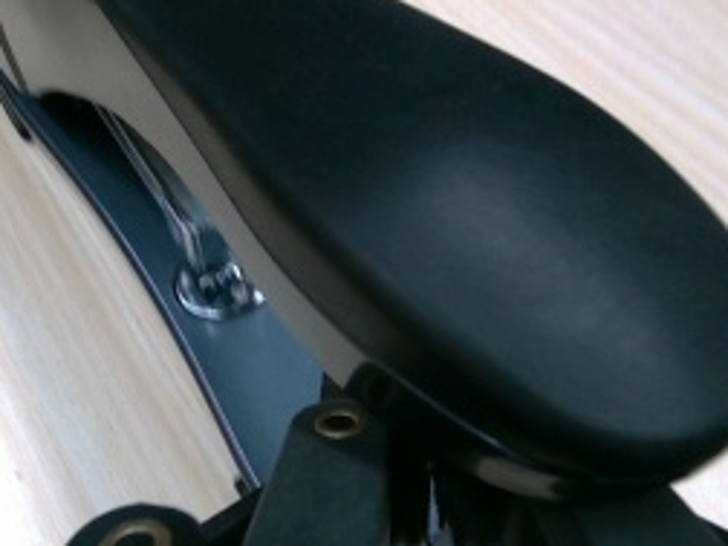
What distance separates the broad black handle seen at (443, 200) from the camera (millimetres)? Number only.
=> 71
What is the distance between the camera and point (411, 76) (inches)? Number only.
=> 3.2
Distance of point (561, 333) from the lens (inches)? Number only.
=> 2.5
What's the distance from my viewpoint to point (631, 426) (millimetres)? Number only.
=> 61
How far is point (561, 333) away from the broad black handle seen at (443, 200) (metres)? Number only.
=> 0.020
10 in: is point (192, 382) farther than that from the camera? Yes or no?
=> No
